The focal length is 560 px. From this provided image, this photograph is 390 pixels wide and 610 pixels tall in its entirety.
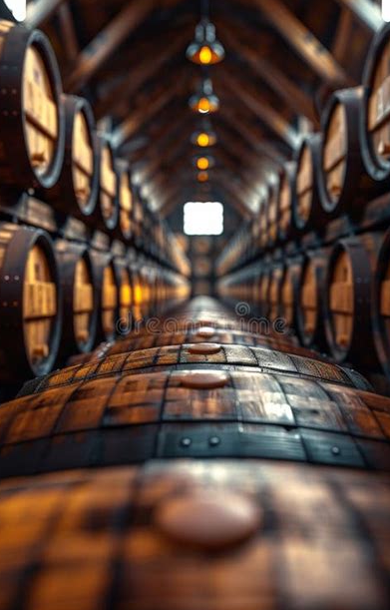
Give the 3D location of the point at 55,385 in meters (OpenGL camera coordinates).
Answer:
(-0.69, -0.40, -2.77)

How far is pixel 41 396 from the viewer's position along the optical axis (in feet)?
7.00

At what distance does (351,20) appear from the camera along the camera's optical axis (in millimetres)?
8828

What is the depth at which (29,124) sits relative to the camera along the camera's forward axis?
3916 mm

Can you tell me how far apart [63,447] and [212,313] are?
4943mm

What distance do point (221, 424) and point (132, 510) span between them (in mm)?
607

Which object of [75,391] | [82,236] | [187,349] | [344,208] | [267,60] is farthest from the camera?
[267,60]

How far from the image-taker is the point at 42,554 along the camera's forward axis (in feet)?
3.28

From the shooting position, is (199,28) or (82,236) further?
(199,28)

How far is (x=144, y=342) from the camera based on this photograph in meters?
3.71

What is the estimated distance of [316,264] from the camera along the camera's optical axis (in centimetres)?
564

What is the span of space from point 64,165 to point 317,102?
296 inches

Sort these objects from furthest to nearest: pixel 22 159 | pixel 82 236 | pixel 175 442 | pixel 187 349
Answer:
1. pixel 82 236
2. pixel 22 159
3. pixel 187 349
4. pixel 175 442

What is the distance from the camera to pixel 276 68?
12.4m

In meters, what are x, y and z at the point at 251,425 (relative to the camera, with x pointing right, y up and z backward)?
(0.17, -0.37, -1.68)

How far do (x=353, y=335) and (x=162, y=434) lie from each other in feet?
9.25

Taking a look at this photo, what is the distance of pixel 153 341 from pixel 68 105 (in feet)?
8.31

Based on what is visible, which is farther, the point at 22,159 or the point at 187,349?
the point at 22,159

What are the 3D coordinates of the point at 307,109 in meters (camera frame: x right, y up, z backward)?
(1.93, 3.35, -9.62)

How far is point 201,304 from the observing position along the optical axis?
453 inches

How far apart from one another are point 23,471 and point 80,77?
7.87 metres

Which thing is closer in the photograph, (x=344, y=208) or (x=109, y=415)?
(x=109, y=415)

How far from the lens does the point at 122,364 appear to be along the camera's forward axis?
9.23 feet
